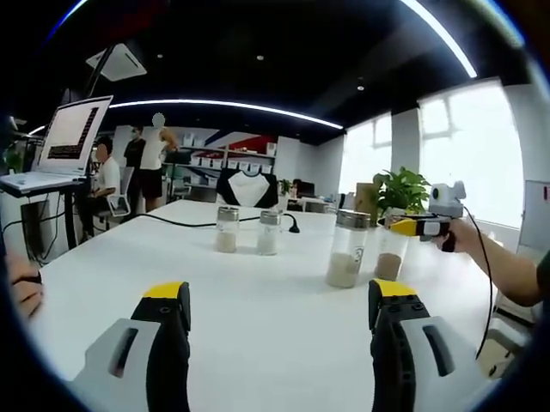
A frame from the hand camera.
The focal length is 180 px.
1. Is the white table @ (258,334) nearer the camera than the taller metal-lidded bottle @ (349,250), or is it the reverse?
The white table.
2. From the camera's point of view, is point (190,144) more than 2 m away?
Yes.
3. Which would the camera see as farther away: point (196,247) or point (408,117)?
Point (408,117).
